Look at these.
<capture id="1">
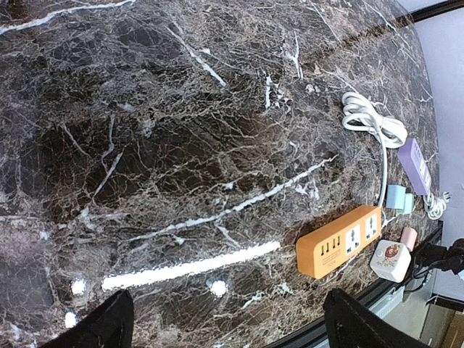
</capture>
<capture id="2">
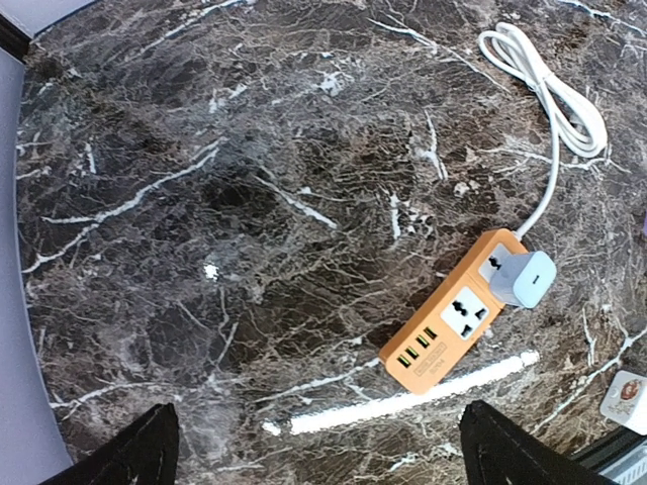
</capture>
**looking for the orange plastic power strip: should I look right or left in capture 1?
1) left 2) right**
2

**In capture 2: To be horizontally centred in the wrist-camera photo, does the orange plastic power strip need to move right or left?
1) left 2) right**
1

